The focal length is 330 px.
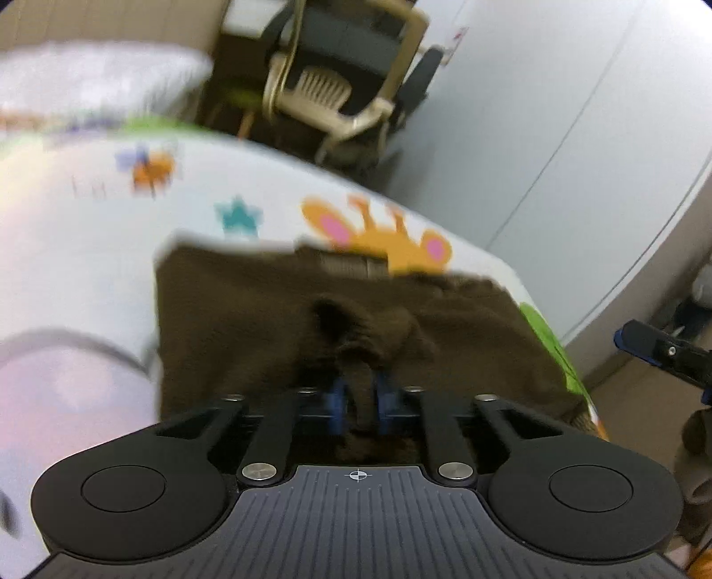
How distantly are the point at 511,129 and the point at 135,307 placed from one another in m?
1.153

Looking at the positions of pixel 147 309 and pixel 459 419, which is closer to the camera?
pixel 459 419

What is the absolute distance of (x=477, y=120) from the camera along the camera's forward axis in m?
1.113

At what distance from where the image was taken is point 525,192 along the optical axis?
35.15 inches

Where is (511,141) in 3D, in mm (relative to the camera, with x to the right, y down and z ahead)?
(508, -508, 944)

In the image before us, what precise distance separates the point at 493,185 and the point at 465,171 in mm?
178

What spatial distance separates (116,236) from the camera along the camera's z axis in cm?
23.5

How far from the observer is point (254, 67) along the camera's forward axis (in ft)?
3.310

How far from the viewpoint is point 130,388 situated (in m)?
0.160

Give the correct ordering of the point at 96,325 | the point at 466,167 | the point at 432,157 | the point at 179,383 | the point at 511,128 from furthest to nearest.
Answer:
the point at 432,157, the point at 466,167, the point at 511,128, the point at 96,325, the point at 179,383

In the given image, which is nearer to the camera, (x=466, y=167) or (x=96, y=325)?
(x=96, y=325)

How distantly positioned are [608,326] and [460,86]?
3.797ft

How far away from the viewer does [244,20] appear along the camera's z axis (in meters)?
0.891

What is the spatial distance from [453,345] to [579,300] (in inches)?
27.59

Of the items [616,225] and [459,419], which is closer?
[459,419]

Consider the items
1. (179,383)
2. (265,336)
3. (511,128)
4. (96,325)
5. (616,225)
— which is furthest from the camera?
(511,128)

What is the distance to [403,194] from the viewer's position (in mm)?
1567

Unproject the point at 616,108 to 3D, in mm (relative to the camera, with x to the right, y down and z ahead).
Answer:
(669, -484, 571)

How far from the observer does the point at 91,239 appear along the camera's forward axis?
0.721 ft

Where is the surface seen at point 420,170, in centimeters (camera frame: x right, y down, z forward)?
(28.6, -57.3, 144.8)

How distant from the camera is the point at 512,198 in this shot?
0.943 meters

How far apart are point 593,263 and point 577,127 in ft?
1.294

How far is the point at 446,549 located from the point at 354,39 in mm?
1176
